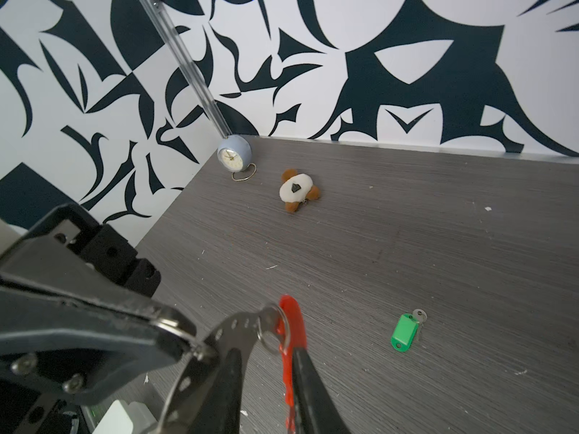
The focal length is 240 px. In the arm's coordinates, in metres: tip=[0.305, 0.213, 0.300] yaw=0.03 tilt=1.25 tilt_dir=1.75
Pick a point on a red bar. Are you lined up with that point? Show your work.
Red bar: at (295, 338)
Spot straight below the gripper: (363, 425)
Error right in the image ≈ -0.001 m
Error up in the image ≈ 0.021 m
Image right, in the arm's axes = (cos(yaw), sin(yaw)) = (cos(0.03), sin(0.03)) = (1.000, 0.030)
Image up, in the arm's axes = (-sin(yaw), cos(yaw)) = (-0.030, 1.000)
Move = error right * image right + error up * image up = -0.001 * (1.000, 0.030) + 0.021 * (-0.030, 1.000) = (-0.002, 0.021) m
Goal = tip + move = (0.305, 0.213) + (-0.002, 0.021) = (0.303, 0.234) m
Length of the move = sqrt((-0.002)^2 + 0.021^2) = 0.021 m
Lined up (within 0.02 m)? 0.021 >= 0.02, so no
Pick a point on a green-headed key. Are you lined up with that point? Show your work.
Green-headed key: at (404, 333)
Spot straight below the gripper: (363, 425)
Error right in the image ≈ 0.077 m
Error up in the image ≈ 0.087 m
Image right, in the arm's axes = (cos(yaw), sin(yaw)) = (cos(0.03), sin(0.03)) = (1.000, 0.030)
Image up, in the arm's axes = (-sin(yaw), cos(yaw)) = (-0.030, 1.000)
Move = error right * image right + error up * image up = 0.077 * (1.000, 0.030) + 0.087 * (-0.030, 1.000) = (0.074, 0.089) m
Goal = tip + move = (0.305, 0.213) + (0.074, 0.089) = (0.379, 0.302) m
Length of the move = sqrt(0.074^2 + 0.089^2) = 0.116 m
Lined up (within 0.02 m)? 0.116 >= 0.02, so no
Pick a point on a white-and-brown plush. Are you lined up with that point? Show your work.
White-and-brown plush: at (297, 190)
Spot straight below the gripper: (363, 425)
Error right in the image ≈ -0.034 m
Error up in the image ≈ 0.365 m
Image right, in the arm's axes = (cos(yaw), sin(yaw)) = (cos(0.03), sin(0.03)) = (1.000, 0.030)
Image up, in the arm's axes = (-sin(yaw), cos(yaw)) = (-0.030, 1.000)
Move = error right * image right + error up * image up = -0.034 * (1.000, 0.030) + 0.365 * (-0.030, 1.000) = (-0.045, 0.364) m
Goal = tip + move = (0.305, 0.213) + (-0.045, 0.364) = (0.260, 0.577) m
Length of the move = sqrt((-0.045)^2 + 0.364^2) = 0.367 m
Lined up (within 0.02 m)? 0.367 >= 0.02, so no
